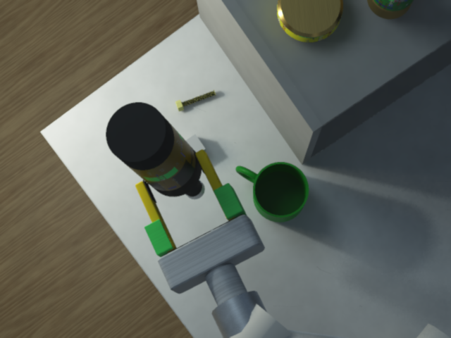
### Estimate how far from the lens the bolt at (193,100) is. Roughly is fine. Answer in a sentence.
It's roughly 1.8 meters from the lens.

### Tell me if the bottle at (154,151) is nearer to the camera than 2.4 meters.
yes

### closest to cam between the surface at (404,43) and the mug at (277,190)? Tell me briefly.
Closer: the surface at (404,43)

